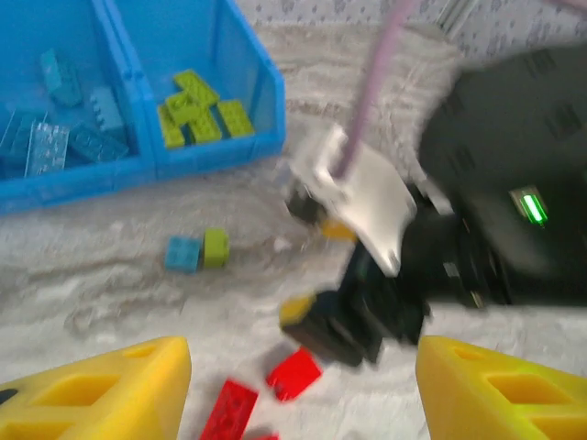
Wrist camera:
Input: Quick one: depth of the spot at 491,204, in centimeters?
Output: around 11.2 cm
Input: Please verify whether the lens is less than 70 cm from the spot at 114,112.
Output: yes
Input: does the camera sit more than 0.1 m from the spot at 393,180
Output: yes
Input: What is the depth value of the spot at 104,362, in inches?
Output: around 2.9 in
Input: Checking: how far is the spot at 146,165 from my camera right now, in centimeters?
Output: around 36.4 cm
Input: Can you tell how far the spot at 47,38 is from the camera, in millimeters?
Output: around 428 mm
